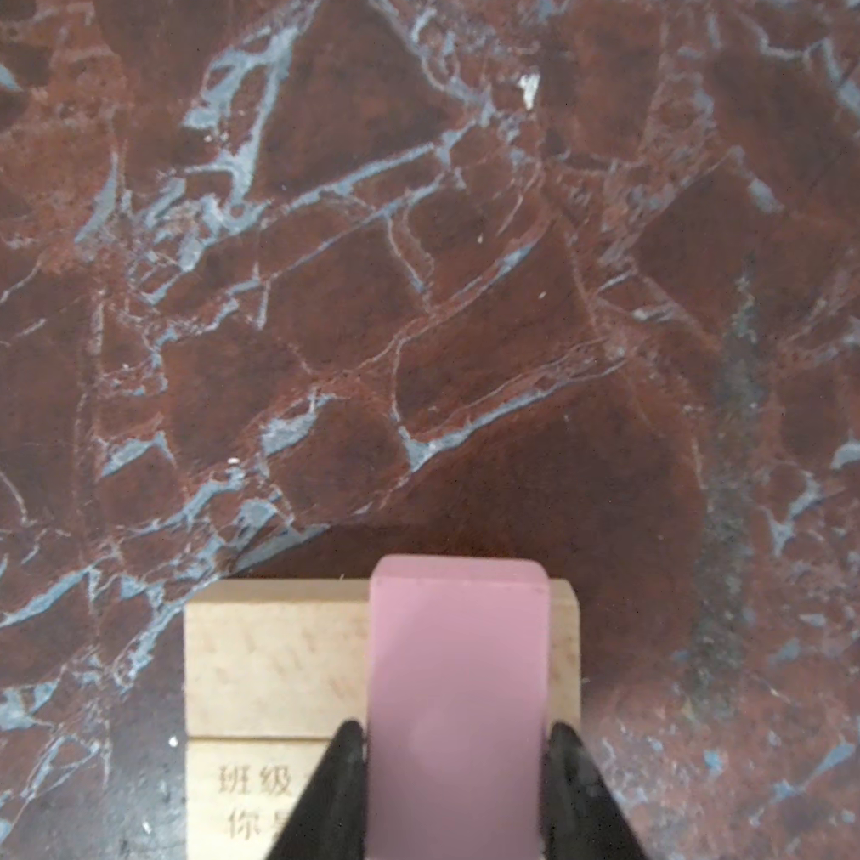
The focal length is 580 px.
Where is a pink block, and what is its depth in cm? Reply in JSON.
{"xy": [455, 612], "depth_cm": 8.9}
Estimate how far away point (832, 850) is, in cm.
12.0
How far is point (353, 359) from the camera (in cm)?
12.3
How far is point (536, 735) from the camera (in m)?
0.090
